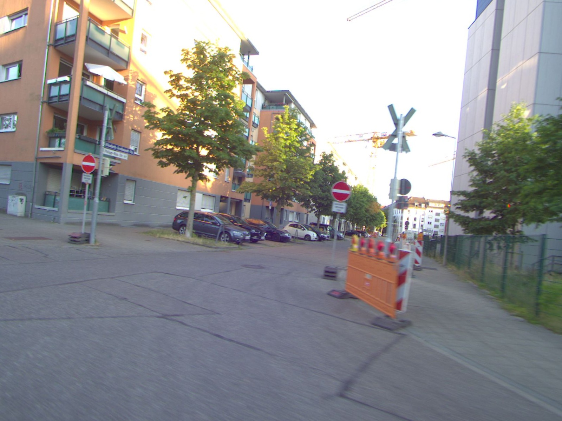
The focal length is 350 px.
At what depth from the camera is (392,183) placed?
9.31 metres

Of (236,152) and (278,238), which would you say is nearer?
(236,152)

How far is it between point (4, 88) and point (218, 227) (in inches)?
581

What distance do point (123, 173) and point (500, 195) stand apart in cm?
2004

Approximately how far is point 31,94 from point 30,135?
2124mm

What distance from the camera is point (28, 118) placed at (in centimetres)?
1850

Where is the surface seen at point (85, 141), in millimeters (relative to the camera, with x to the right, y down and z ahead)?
(-9720, -3284, 17366)

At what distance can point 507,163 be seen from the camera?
18065 mm

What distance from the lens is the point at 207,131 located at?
584 inches

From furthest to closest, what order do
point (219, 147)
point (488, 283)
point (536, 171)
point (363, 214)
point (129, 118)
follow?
1. point (363, 214)
2. point (129, 118)
3. point (219, 147)
4. point (536, 171)
5. point (488, 283)

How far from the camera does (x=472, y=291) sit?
33.5 ft

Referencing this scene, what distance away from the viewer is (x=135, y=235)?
16.2m

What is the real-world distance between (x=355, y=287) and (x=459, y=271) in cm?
975

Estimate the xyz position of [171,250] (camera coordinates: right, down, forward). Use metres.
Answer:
(-4.25, 1.50, 13.48)

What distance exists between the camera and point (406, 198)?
1269cm

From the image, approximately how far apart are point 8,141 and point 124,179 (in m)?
6.58

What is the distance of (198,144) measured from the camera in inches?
638

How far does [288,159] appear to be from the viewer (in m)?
29.6

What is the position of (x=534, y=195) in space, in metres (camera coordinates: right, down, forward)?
(9.11, -0.52, 12.46)

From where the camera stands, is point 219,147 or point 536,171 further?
point 219,147

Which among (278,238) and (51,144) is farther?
(278,238)

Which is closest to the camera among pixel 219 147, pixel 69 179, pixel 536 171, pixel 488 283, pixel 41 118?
pixel 488 283

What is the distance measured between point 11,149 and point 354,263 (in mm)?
20580
